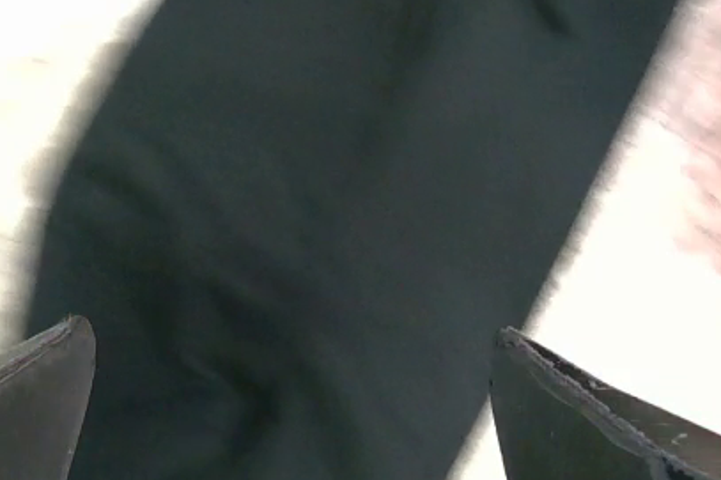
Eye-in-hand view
What advance is still needed to bring the fingertips level with the black cloth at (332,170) in cm?
Answer:
13.7 cm
Which way to the black cloth from the tool tip, left or right?
Answer:
right
